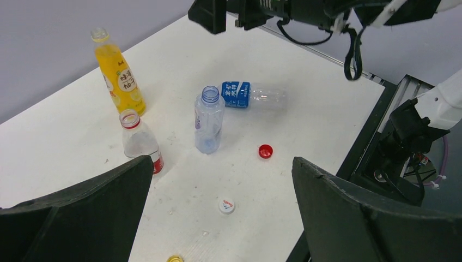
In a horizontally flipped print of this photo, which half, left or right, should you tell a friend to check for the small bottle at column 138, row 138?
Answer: right
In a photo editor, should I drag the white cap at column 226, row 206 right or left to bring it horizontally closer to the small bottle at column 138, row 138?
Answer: left
